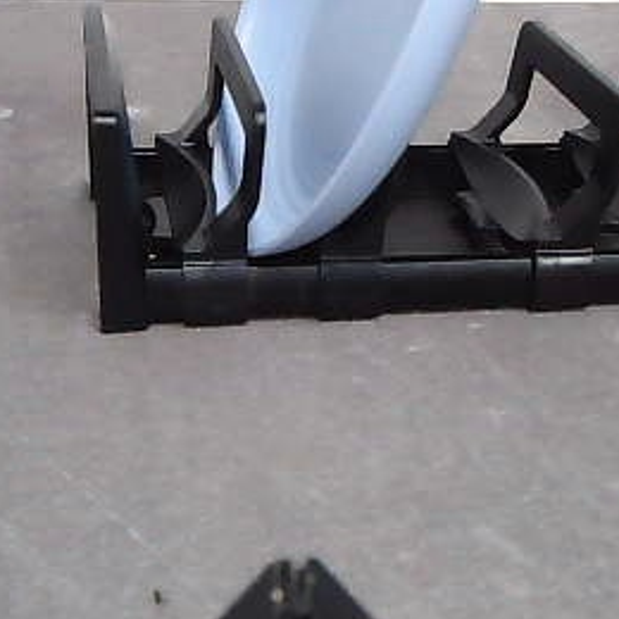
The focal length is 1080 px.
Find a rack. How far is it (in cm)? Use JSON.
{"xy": [596, 215], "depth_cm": 40.9}
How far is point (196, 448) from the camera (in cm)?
33.1
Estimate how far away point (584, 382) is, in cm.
37.5
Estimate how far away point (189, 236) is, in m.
0.405
